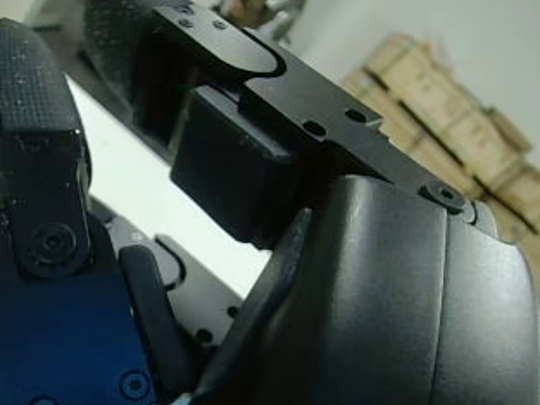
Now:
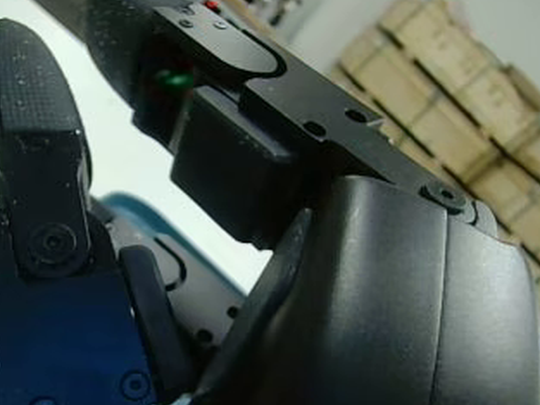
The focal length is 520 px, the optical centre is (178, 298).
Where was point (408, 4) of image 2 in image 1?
[393, 48]
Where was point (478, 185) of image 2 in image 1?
hidden
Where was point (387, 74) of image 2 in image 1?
hidden
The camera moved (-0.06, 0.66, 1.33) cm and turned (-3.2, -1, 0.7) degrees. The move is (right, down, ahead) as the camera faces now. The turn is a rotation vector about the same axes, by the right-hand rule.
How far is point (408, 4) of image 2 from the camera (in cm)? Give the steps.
Same point in image 1: (393, 48)
Lens distortion: small
With the camera's turn undone = (393, 48) rotated by (3.2, 1, -0.7) degrees = (407, 6)
Parallax in y = 6 − 4 = 2 px, too small to triangulate
Depth by eye ≈ 239.3 cm
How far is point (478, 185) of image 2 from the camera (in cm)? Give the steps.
Same point in image 1: hidden, so can't triangulate
Depth by eye ≈ 261.7 cm
